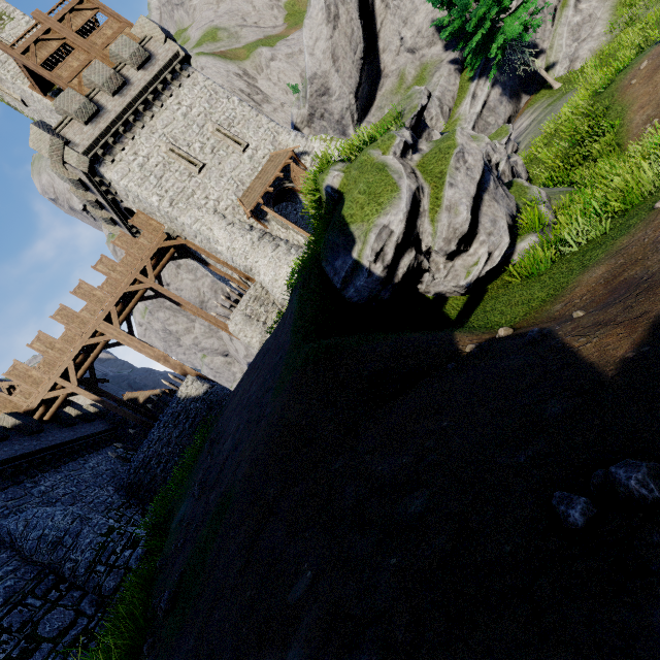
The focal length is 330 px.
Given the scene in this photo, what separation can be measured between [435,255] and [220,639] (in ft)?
27.2

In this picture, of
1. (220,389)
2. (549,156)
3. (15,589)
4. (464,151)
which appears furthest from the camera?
(220,389)

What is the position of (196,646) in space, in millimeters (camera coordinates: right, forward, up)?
(-1684, 4160, -3985)

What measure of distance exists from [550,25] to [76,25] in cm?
3344

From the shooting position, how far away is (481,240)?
8.18 m

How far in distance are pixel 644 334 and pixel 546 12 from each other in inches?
1350

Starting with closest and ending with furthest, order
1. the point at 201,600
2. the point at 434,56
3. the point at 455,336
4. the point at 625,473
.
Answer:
the point at 625,473 → the point at 201,600 → the point at 455,336 → the point at 434,56

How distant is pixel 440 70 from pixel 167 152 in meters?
21.4

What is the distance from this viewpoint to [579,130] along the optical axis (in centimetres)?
1455

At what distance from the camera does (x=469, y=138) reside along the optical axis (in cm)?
857

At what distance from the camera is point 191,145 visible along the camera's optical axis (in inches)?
850

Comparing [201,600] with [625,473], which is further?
[201,600]

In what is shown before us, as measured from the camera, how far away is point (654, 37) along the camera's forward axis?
17641mm

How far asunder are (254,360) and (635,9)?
33.9 metres

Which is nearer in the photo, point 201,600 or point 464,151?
point 201,600

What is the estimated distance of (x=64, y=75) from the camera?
2077 cm

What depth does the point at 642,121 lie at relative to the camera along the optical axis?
11.7 metres

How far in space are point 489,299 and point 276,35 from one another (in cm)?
5825

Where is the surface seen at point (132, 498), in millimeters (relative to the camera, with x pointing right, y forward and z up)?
(-11454, 19141, -9780)

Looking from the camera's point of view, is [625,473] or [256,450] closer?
[625,473]

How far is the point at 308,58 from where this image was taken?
27828 millimetres

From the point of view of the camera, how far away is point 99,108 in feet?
66.0

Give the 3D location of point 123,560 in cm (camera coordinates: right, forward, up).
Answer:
(-760, 1212, -847)
